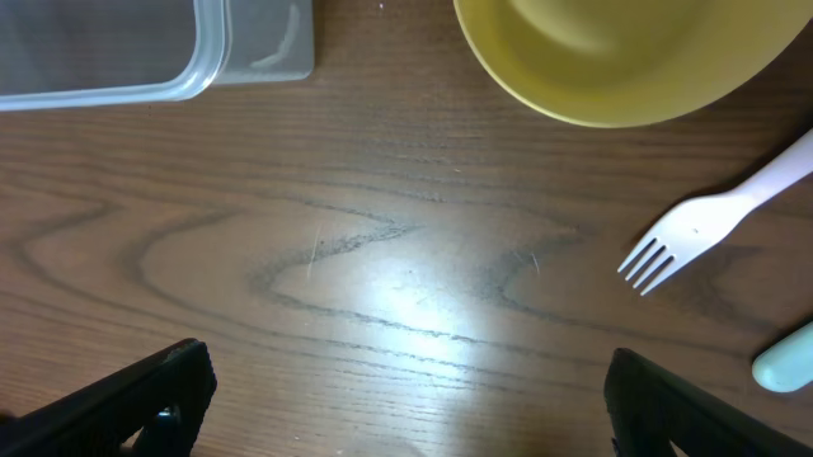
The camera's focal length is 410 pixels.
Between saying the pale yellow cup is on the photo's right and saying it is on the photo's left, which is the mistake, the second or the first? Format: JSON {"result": "the second"}
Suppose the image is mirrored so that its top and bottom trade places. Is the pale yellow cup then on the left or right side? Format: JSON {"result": "right"}
